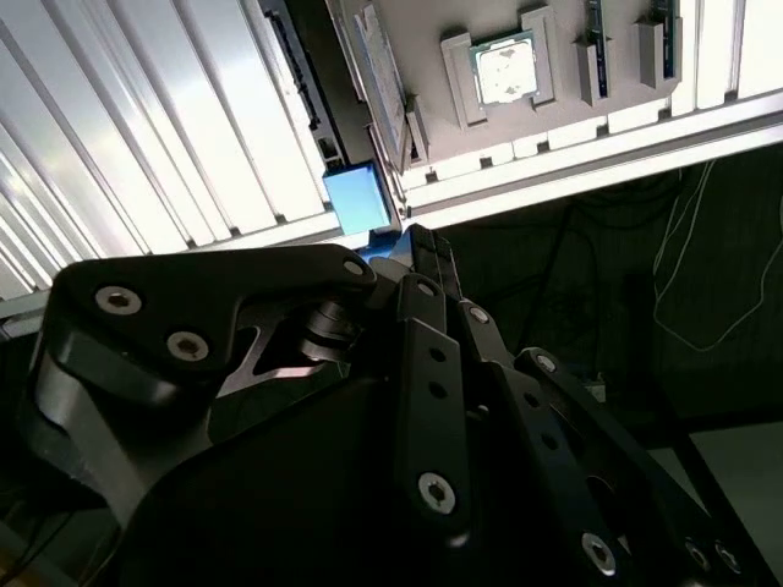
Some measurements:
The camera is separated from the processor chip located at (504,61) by 28.6 cm.
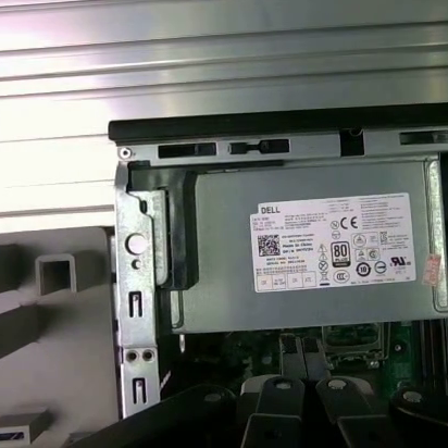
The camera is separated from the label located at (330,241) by 20.6 cm.
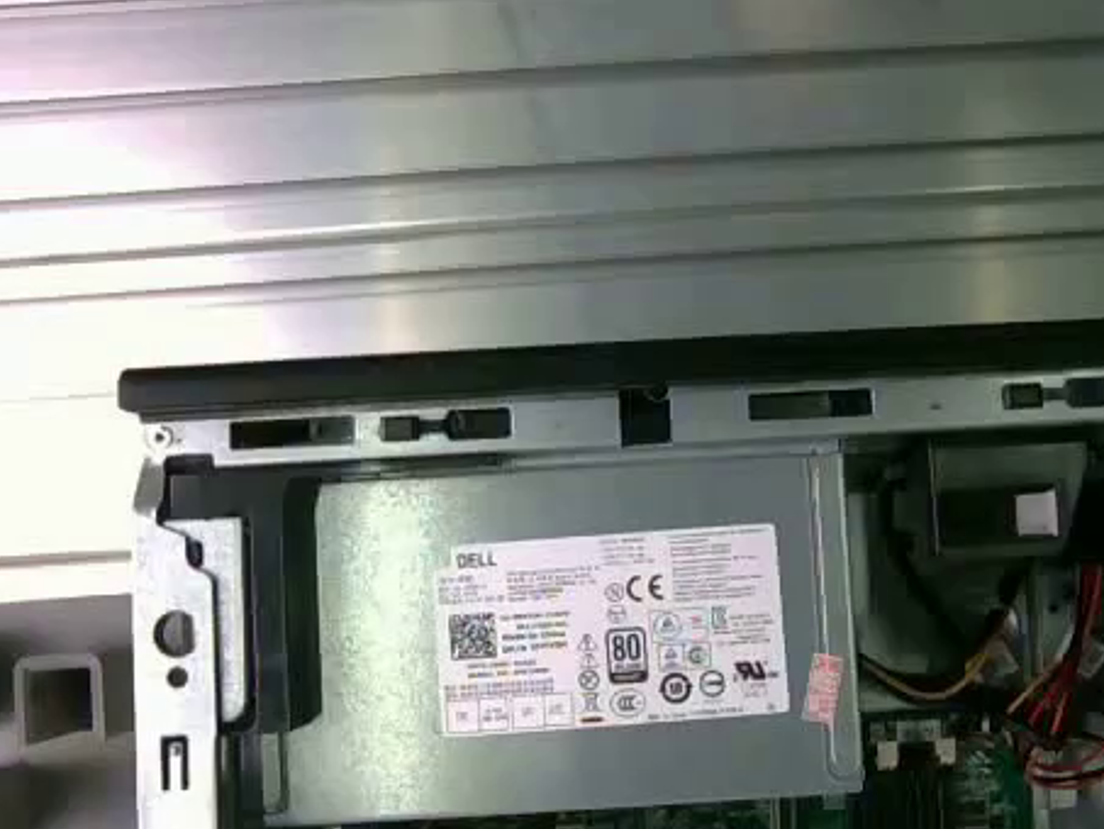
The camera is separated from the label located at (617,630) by 21.5 cm.
